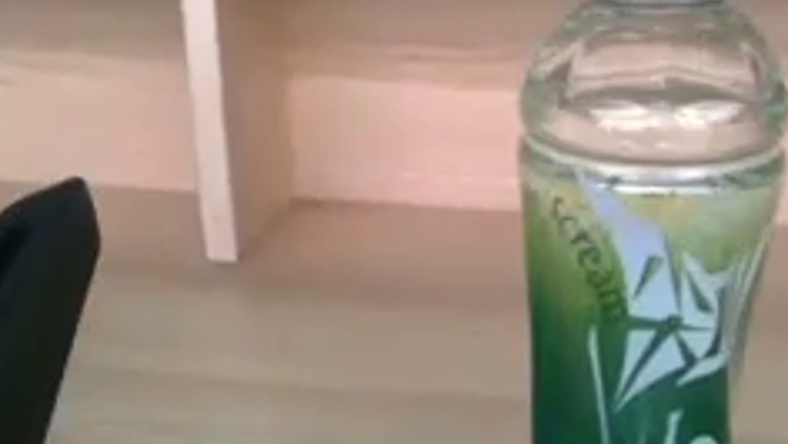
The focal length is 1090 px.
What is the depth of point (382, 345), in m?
0.57
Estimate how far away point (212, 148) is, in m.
0.62
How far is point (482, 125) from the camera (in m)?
0.66
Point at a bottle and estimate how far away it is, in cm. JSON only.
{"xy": [656, 105], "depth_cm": 26.0}
